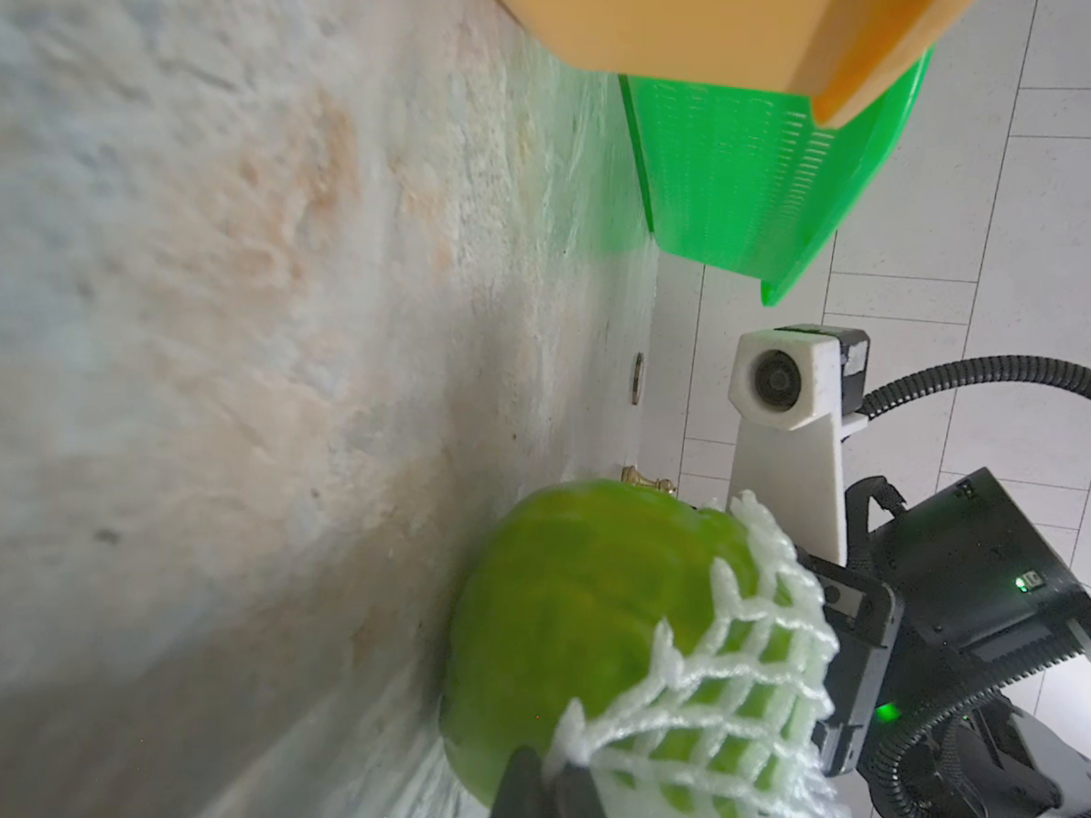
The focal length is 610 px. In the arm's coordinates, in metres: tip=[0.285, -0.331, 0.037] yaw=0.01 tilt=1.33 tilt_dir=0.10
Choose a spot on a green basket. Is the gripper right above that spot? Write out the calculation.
Green basket: pixel (752, 185)
Going straight down, the gripper lands at: (386, 728)
Error right in the image ~ 0.247 m
Error up in the image ~ 0.071 m
Image right, in the arm's axes = (cos(yaw), sin(yaw)) = (cos(0.01), sin(0.01)) = (1.000, 0.010)
Image up, in the arm's axes = (-sin(yaw), cos(yaw)) = (-0.010, 1.000)
Move = error right * image right + error up * image up = 0.247 * (1.000, 0.010) + 0.071 * (-0.010, 1.000) = (0.246, 0.073) m
New position = tip + move = (0.285, -0.331) + (0.246, 0.073) = (0.531, -0.258) m
Length of the move = sqrt(0.246**2 + 0.073**2) = 0.257 m
Lined up (within 0.02 m)? 0.257 >= 0.02, so no
